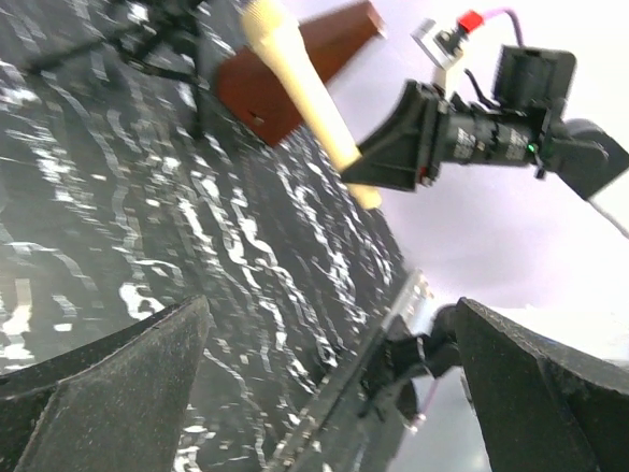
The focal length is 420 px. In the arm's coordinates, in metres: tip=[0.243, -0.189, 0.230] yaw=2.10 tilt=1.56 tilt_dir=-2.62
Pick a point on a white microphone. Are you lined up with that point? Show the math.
White microphone: at (271, 30)
Spot straight below the gripper: (37, 418)
Gap right in the image ≈ -0.001 m
Gap up in the image ≈ 0.321 m
Image right, in the arm's axes = (cos(yaw), sin(yaw)) = (cos(2.10), sin(2.10)) = (-0.505, 0.863)
Image up, in the arm's axes = (-sin(yaw), cos(yaw)) = (-0.863, -0.505)
Move = gap right × image right + gap up × image up = -0.001 × (-0.505, 0.863) + 0.321 × (-0.863, -0.505) = (-0.277, -0.163) m
Target = tip + move = (0.243, -0.189) + (-0.277, -0.163) = (-0.034, -0.352) m
Distance to move = √((-0.277)² + (-0.163)²) = 0.321 m
Lined up (within 0.02 m)? 0.321 ≥ 0.02, so no
